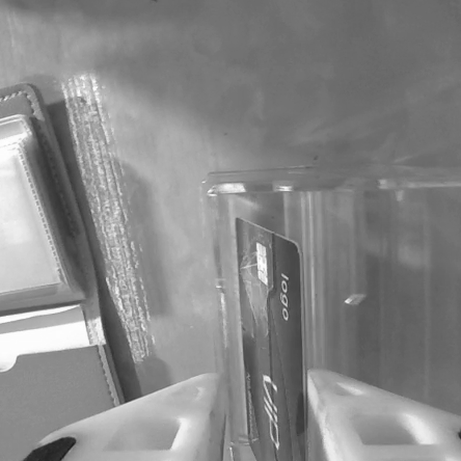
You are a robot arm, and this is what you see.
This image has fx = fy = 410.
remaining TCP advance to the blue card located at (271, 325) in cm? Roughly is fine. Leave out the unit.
1
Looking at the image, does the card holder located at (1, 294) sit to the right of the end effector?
No
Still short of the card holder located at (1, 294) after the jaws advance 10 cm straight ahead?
No
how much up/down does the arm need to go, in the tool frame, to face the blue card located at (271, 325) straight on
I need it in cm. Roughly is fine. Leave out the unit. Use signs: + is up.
+1
